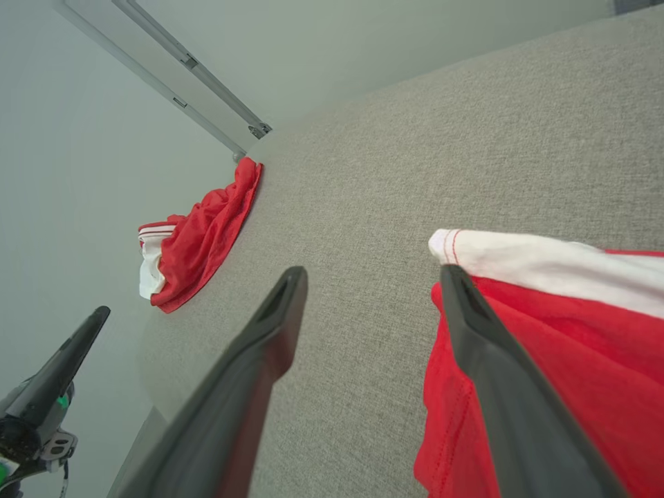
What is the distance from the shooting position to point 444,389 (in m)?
0.176

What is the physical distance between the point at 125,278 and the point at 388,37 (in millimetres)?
807

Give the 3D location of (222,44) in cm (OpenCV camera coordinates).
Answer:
(-25.9, -48.6, 82.2)

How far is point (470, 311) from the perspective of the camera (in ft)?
0.278

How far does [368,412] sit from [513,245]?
131 mm

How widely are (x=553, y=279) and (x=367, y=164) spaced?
0.686ft

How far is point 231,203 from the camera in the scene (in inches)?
17.96

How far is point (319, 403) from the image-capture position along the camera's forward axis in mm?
237

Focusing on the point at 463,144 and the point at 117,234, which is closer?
the point at 463,144

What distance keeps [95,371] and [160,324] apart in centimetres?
52.3

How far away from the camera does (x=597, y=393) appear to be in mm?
129

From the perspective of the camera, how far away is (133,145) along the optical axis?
2.849ft

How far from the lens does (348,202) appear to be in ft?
1.046

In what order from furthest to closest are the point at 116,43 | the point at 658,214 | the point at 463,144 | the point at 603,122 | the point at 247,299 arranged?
the point at 116,43
the point at 247,299
the point at 463,144
the point at 603,122
the point at 658,214

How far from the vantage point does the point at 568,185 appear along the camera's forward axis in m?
0.185

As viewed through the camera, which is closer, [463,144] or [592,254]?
[592,254]

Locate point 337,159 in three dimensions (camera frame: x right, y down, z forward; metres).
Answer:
(0.007, -0.099, 0.375)

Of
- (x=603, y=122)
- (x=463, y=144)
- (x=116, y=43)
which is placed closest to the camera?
(x=603, y=122)

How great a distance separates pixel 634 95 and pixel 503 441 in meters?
0.235

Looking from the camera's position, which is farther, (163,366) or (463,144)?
(163,366)

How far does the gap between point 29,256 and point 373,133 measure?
819mm

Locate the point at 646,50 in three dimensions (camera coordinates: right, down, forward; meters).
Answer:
(0.204, -0.129, 0.197)

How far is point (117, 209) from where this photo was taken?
86.1 centimetres
